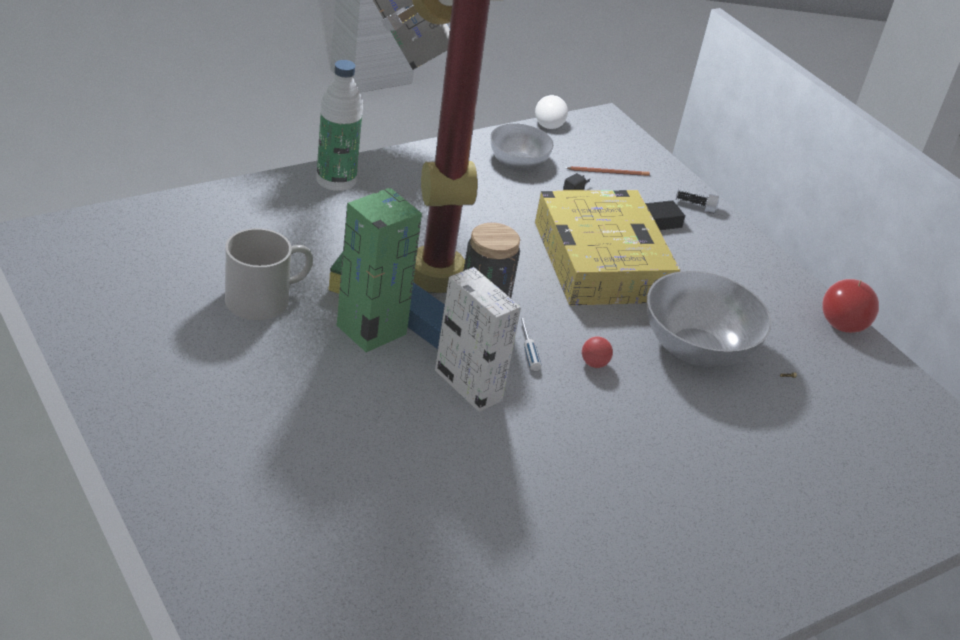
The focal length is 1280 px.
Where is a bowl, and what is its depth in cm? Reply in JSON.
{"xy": [520, 146], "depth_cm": 214.2}
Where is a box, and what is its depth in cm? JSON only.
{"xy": [378, 268], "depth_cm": 161.9}
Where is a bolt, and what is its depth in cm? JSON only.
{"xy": [700, 200], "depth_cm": 207.4}
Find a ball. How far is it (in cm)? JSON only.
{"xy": [551, 112], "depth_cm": 218.2}
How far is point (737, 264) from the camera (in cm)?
198.1
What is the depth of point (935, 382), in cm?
182.2
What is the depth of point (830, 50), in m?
4.557
